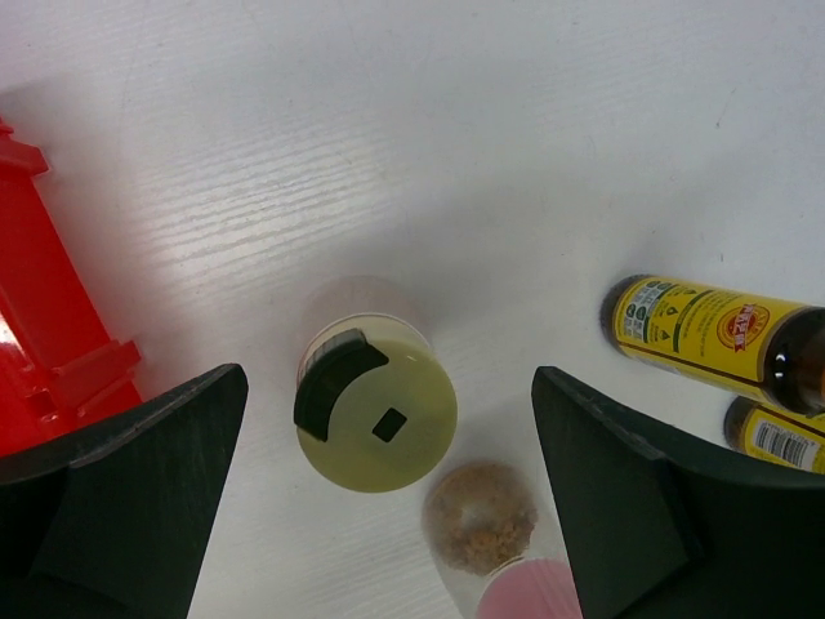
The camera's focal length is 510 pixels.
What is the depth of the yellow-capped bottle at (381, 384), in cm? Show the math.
True span ≈ 4.2 cm
Opposite edges: (297, 384), (451, 384)
Span in the image = 451 - 297 = 154 px
Distance from the camera = focal length × true span / span in the image = 510 × 4.2 / 154 = 13.9 cm
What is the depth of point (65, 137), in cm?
20.8
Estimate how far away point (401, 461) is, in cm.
14.0
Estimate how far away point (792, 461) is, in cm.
23.8
